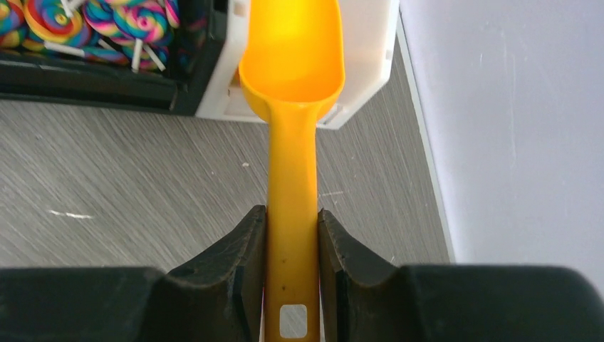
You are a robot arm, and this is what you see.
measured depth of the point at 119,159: 21 cm.
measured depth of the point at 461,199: 43 cm.
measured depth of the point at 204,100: 18 cm.
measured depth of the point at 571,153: 29 cm.
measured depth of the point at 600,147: 27 cm.
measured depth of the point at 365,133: 33 cm.
